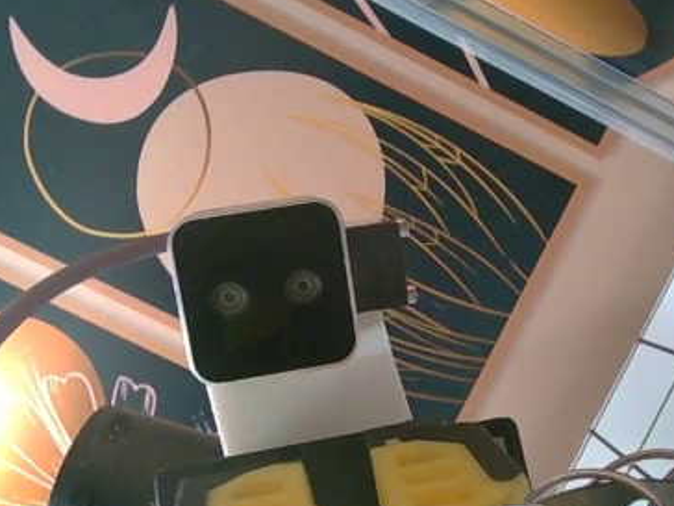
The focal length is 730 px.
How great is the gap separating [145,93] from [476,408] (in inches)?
18.40

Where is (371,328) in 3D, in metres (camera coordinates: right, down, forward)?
(0.009, 0.020, 0.189)

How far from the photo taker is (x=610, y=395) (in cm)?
69.3

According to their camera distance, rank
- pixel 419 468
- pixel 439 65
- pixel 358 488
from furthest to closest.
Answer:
pixel 439 65
pixel 358 488
pixel 419 468

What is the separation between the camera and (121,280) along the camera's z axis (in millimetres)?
757

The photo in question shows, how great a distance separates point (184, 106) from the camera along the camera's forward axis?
2.473 feet

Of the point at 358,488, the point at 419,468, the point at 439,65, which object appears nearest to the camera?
the point at 419,468

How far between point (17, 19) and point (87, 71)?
83 mm

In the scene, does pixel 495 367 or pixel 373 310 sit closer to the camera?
pixel 373 310

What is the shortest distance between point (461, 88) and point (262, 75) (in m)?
0.20

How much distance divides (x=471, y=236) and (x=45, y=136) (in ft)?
1.45

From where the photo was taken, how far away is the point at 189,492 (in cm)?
15.1

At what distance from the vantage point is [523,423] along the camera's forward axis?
757 millimetres

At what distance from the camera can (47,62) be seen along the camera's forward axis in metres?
0.75

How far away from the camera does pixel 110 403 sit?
0.76 metres

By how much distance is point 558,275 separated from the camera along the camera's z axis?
0.75 meters

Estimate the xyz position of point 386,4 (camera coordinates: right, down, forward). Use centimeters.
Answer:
(5.0, -24.5, 74.3)

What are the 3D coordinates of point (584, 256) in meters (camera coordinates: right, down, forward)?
(0.258, 0.004, 0.752)

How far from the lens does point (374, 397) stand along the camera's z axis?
191 millimetres

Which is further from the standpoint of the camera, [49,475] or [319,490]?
[49,475]

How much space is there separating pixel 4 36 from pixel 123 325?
0.31 m

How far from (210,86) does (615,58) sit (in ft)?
1.30

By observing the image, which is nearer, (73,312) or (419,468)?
(419,468)
